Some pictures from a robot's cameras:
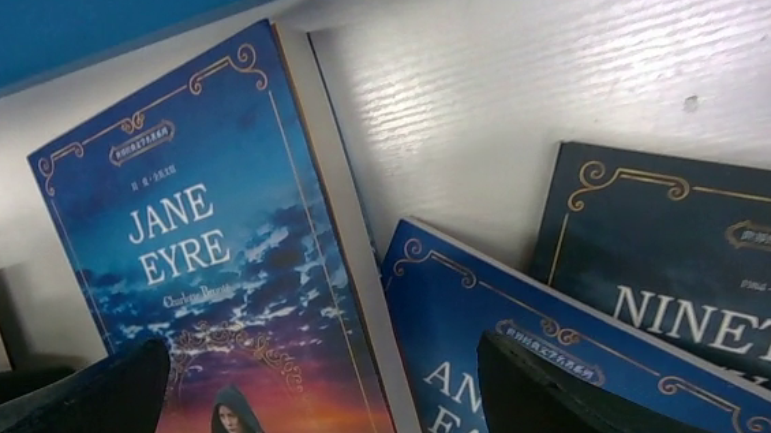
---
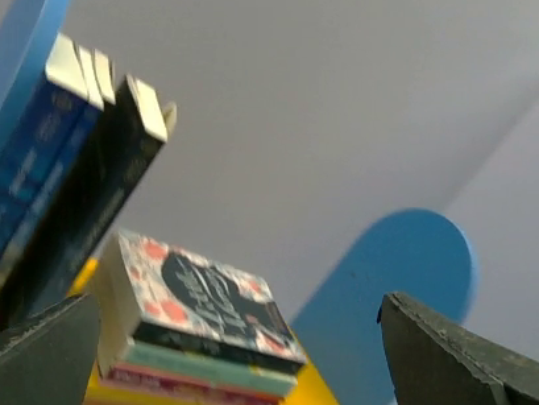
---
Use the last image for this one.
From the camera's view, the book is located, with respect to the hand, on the left.
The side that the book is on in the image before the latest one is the right.
